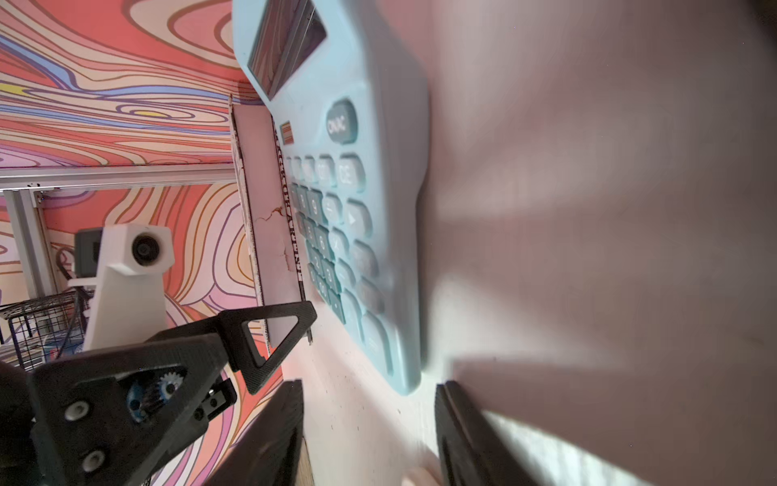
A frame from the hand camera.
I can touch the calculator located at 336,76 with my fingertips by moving 1 cm to the left, 9 cm up and 3 cm forward.
